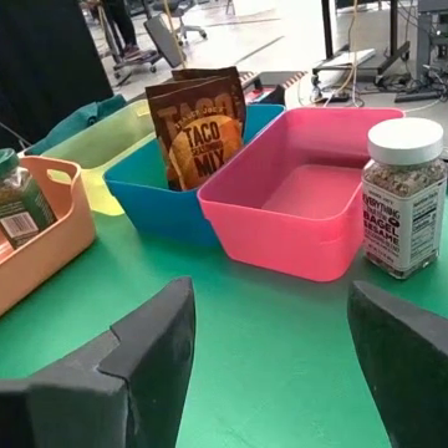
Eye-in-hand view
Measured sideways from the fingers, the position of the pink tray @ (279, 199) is 3.1 centimetres to the right.
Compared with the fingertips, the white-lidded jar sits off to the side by 9.4 centimetres to the right.
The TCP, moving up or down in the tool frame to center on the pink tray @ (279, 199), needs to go 6.7 centimetres down.
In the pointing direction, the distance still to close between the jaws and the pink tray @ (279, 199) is 30.7 centimetres.
